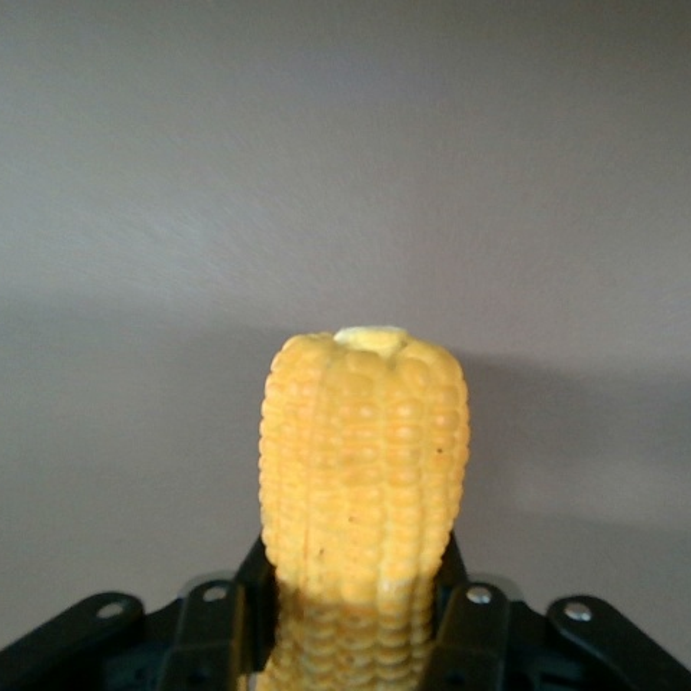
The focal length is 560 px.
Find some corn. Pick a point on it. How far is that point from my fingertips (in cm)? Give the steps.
Where the fingertips would meet: at (362, 550), depth: about 16.4 cm
Corn: at (364, 416), depth: about 11.4 cm
Forward = object depth - fingertip depth = 11.4 - 16.4 = -5.0 cm
Right of the fingertips: about 0.4 cm
Down from the fingertips: about -4.6 cm
Total distance = sqrt(forward^2 + right^2 + down^2) = sqrt((-5.0)^2 + 0.4^2 + (-4.6)^2) = 6.8 cm
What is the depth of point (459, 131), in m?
0.197
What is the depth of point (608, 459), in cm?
19.8
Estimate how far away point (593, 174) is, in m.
0.193
